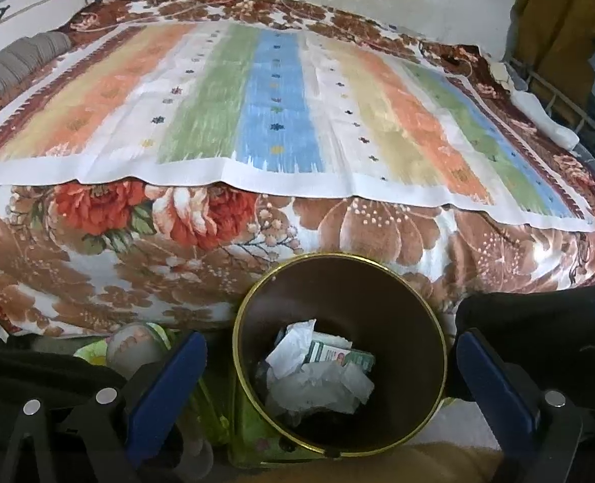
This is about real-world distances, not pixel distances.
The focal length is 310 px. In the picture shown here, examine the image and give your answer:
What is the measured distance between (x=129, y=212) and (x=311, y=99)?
1.311 ft

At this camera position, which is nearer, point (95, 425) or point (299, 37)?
point (95, 425)

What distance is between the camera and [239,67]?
61.2cm

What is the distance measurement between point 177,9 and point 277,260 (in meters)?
1.159

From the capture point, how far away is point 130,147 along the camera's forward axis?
1.219 feet

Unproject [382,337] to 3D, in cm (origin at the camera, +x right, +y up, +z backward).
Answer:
(13.0, -14.9, -45.1)

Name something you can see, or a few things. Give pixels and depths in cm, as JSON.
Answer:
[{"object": "bin", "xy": [275, 297], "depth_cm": 41.0}, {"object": "bed", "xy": [275, 125], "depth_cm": 46.3}]

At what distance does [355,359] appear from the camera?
45.6cm

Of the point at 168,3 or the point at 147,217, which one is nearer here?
the point at 147,217

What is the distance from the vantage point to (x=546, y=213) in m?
0.490

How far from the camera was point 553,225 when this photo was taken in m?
0.472

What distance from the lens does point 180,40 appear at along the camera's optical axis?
0.702 metres

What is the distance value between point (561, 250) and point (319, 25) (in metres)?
1.122

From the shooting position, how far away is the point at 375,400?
415 mm

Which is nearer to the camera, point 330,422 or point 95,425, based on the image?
point 95,425

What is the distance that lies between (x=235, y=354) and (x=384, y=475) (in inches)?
8.18

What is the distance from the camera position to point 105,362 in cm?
44.2

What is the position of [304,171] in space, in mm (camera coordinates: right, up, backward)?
(9, 91, -397)
